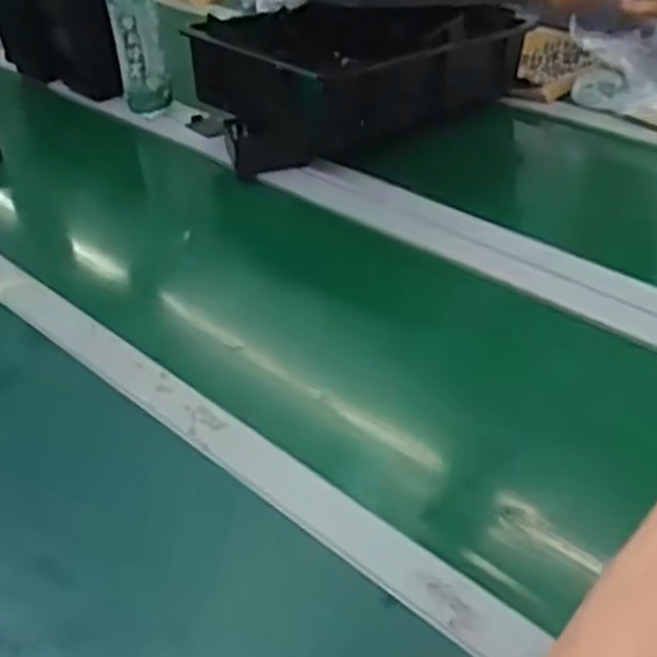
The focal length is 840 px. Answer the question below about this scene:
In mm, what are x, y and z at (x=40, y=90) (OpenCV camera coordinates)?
(-480, -396, 1455)

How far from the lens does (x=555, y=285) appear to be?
914mm

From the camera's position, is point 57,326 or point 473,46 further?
point 473,46

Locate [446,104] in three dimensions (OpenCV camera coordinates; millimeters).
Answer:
(150, -282, 1080)

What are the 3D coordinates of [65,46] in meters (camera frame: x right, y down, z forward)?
(-0.385, -0.411, 1.278)

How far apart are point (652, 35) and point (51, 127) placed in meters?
1.04

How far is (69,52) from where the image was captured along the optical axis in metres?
1.28

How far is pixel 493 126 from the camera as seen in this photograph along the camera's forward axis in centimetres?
120.6

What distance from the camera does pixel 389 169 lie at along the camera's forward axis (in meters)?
1.08

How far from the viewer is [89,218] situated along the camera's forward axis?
155.9 cm

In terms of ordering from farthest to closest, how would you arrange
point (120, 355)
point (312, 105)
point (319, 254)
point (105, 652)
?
point (319, 254)
point (312, 105)
point (120, 355)
point (105, 652)

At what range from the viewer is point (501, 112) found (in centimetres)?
120.6

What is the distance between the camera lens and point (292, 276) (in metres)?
1.21

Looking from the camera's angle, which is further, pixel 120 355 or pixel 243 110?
pixel 243 110

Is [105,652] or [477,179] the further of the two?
[477,179]

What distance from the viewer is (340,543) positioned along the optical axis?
0.55m

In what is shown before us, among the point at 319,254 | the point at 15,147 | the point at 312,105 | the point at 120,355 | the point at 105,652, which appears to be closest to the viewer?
the point at 105,652

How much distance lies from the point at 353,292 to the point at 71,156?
671 millimetres

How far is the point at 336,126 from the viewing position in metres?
1.03

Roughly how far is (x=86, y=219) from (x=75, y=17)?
1.456 feet

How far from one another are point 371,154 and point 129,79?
0.40m

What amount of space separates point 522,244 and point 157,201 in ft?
2.04

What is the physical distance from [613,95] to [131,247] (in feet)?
2.65
